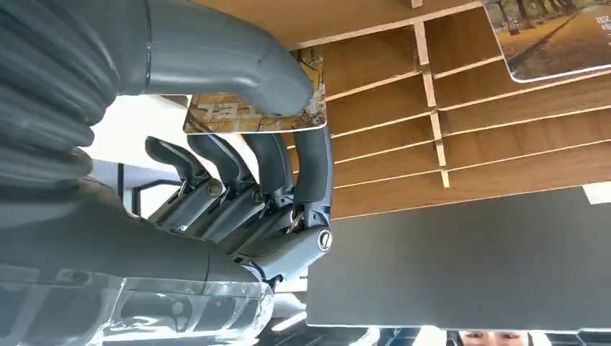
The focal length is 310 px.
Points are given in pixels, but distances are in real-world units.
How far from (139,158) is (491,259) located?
473mm

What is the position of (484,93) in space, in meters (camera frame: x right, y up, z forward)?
(0.084, 0.038, 0.145)

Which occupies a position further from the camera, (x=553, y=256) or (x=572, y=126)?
(x=553, y=256)

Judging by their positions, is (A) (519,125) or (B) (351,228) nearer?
(A) (519,125)

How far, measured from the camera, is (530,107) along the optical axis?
0.507 ft

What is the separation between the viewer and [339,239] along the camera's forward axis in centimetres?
35.1

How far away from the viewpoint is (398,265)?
305 millimetres

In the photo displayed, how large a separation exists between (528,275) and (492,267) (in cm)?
2.6

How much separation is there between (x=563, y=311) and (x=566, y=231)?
6.3cm

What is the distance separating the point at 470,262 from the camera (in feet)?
0.905

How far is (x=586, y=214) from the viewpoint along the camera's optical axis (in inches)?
9.91

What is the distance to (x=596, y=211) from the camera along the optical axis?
25.0 cm

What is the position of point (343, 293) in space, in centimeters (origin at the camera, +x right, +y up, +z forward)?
(3.9, -12.1, 32.0)

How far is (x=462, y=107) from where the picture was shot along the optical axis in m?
0.167

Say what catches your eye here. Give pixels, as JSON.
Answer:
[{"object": "card", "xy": [253, 116]}]

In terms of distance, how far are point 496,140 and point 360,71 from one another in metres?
0.099

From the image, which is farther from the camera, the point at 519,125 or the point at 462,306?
the point at 462,306

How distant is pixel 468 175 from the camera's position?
0.685 feet
